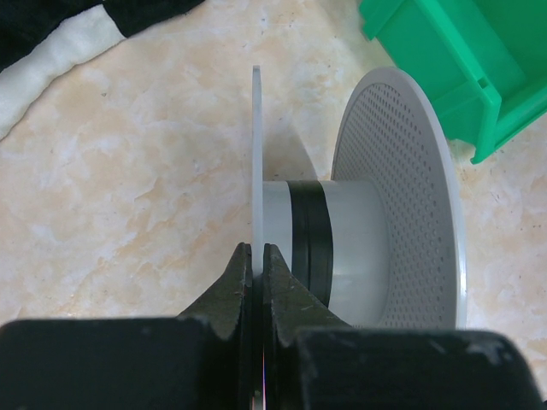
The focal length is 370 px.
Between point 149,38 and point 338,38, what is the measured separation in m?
0.166

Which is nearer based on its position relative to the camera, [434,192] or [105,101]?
[434,192]

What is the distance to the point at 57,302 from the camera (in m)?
0.288

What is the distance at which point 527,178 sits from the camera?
346 mm

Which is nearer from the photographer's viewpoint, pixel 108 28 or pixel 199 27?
pixel 108 28

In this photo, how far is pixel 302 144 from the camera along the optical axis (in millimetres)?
322

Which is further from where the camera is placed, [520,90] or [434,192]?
[520,90]

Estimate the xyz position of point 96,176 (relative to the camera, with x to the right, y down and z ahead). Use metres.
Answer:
(-0.147, -0.024, 0.299)

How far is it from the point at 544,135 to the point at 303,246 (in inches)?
12.13

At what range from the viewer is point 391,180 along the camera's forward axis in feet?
0.571

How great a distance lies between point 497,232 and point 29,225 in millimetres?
402

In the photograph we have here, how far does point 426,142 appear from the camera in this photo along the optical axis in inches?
5.69

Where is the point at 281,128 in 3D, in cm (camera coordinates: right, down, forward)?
(0.7, -6.6, 32.1)

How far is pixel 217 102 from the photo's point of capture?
31.6 centimetres

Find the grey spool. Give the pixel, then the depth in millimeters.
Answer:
(370, 213), 183 millimeters

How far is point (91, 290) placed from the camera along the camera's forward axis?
29.2 cm

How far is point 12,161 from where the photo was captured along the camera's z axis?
0.291m

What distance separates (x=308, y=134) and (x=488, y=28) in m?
0.199
